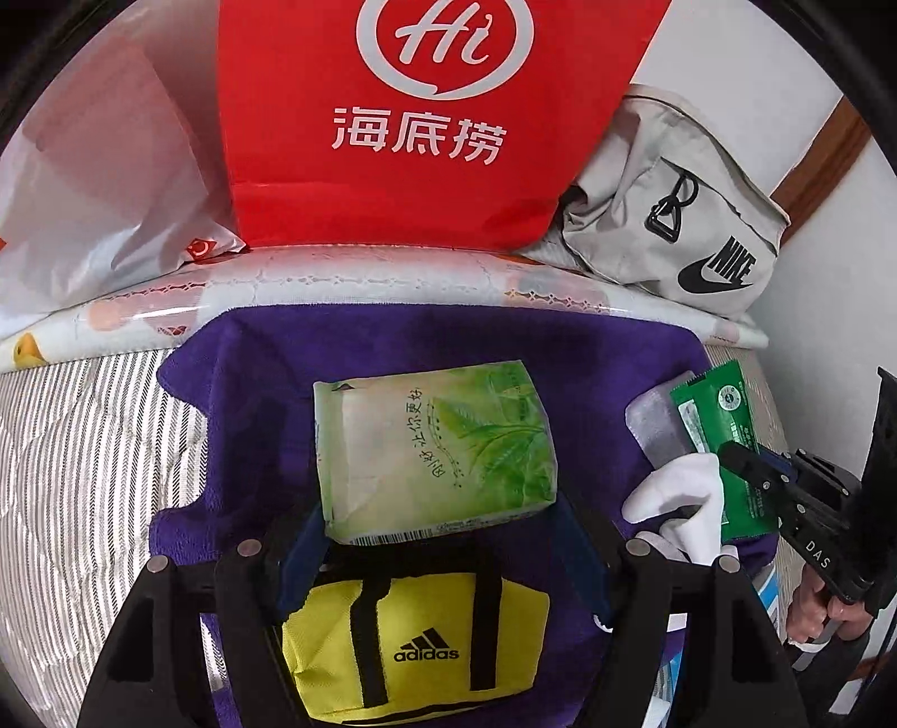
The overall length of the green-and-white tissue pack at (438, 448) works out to 7.4 cm.
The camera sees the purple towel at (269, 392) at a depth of 14.3 cm.
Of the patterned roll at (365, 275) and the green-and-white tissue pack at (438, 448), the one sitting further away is the patterned roll.
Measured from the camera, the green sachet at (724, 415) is 16.0 cm away.
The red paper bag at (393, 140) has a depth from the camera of 15.2 cm.
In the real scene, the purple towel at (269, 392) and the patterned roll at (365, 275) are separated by 7.5 cm, point to point.
